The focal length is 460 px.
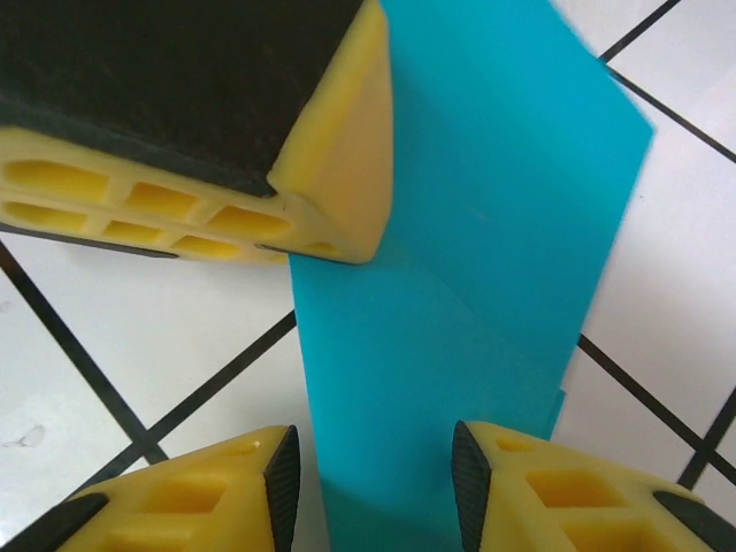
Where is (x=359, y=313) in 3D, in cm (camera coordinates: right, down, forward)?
(-0.2, 0.8, 11.3)

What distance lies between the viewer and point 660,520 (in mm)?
57

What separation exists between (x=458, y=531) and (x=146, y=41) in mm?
111

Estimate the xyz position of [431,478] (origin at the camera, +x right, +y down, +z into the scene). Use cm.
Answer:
(1.5, 4.7, 10.7)

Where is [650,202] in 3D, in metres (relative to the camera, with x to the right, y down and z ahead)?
(0.094, -0.026, 0.149)

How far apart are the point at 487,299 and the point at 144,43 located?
0.335 feet

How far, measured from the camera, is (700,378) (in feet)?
0.413

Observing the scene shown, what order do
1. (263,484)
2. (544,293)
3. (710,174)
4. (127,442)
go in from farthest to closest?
(710,174) → (544,293) → (127,442) → (263,484)

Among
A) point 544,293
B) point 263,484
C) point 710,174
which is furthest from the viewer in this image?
point 710,174

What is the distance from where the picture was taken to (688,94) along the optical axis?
0.566 feet

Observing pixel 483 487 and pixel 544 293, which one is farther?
pixel 544 293

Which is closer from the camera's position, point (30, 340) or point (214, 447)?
point (214, 447)

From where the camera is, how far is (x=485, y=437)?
81mm

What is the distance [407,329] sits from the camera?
115 millimetres

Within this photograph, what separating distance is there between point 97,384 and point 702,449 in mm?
155

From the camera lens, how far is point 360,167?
66 millimetres

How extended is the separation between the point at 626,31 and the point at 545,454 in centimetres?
18.7

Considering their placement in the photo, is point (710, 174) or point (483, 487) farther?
point (710, 174)

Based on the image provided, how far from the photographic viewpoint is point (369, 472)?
10.5 cm

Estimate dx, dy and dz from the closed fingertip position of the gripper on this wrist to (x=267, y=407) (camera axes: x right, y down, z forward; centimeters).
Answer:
(-2.7, -0.3, 1.9)

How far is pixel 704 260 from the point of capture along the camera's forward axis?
0.142 metres

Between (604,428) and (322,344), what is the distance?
77 mm

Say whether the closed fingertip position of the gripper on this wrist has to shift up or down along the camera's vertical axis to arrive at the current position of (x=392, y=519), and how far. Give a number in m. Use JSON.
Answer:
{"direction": "down", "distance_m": 0.020}

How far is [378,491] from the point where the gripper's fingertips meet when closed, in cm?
1.8

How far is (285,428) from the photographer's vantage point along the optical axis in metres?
0.087

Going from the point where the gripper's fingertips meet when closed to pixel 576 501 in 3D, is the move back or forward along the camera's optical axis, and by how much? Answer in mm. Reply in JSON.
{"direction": "back", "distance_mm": 21}
